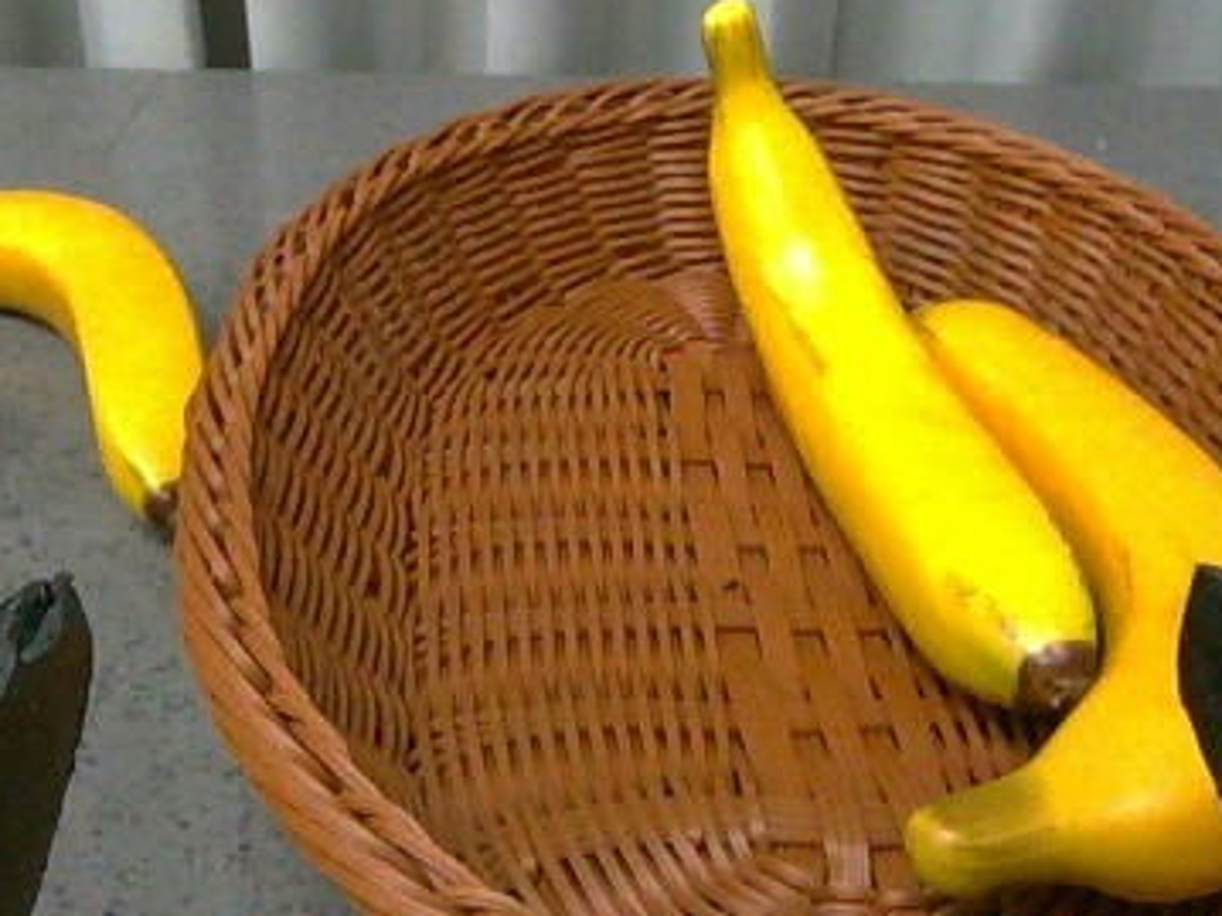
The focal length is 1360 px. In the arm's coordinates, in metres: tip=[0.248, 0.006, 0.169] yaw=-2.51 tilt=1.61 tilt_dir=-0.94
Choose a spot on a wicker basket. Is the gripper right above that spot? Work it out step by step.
Wicker basket: pixel (556, 669)
Spot straight below the gripper: below the picture
Gap right in the picture ≈ 0.005 m
Gap up in the picture ≈ 0.146 m
Picture right, in the arm's axes = (cos(yaw), sin(yaw)) = (cos(-2.51), sin(-2.51)) = (-0.807, -0.590)
Picture up, in the arm's axes = (-sin(yaw), cos(yaw)) = (0.590, -0.807)
Move = gap right * picture right + gap up * picture up = 0.005 * (-0.807, -0.590) + 0.146 * (0.590, -0.807) = (0.082, -0.121) m
New position = tip + move = (0.248, 0.006) + (0.082, -0.121) = (0.330, -0.115) m
Distance to move = sqrt(0.082^2 + (-0.121)^2) = 0.146 m
Lined up (within 0.02 m)? 0.146 >= 0.02, so no
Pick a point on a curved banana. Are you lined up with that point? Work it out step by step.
Curved banana: pixel (62, 260)
Spot straight below the gripper: below the picture
Gap right in the picture ≈ -0.136 m
Gap up in the picture ≈ 0.288 m
Picture right, in the arm's axes = (cos(yaw), sin(yaw)) = (cos(-2.51), sin(-2.51)) = (-0.807, -0.590)
Picture up, in the arm's axes = (-sin(yaw), cos(yaw)) = (0.590, -0.807)
Move = gap right * picture right + gap up * picture up = -0.136 * (-0.807, -0.590) + 0.288 * (0.590, -0.807) = (0.280, -0.152) m
New position = tip + move = (0.248, 0.006) + (0.280, -0.152) = (0.528, -0.146) m
Distance to move = sqrt(0.280^2 + (-0.152)^2) = 0.319 m
Lined up (within 0.02 m)? 0.319 >= 0.02, so no
